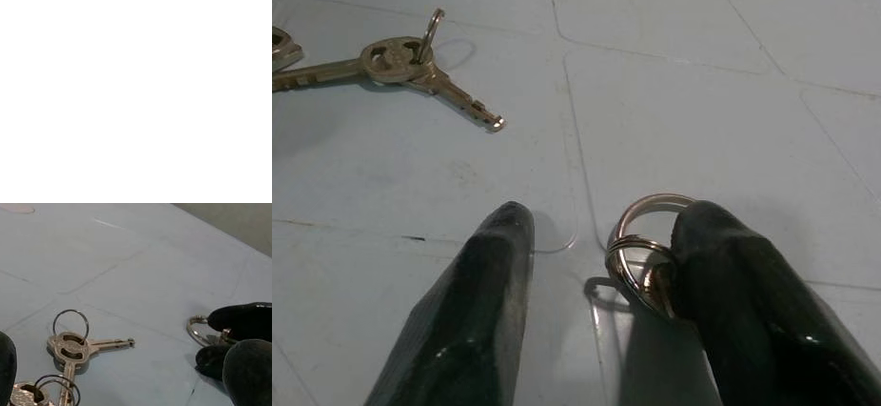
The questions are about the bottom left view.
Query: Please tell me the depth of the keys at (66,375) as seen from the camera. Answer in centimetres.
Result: 17.8 cm
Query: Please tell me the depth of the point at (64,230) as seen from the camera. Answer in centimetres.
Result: 39.6 cm
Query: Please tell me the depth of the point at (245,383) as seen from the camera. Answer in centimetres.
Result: 9.6 cm
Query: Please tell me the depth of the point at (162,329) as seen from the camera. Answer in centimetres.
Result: 25.9 cm
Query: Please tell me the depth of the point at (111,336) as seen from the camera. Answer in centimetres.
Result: 22.9 cm
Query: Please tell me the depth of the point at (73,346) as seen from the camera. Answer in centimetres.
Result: 19.7 cm
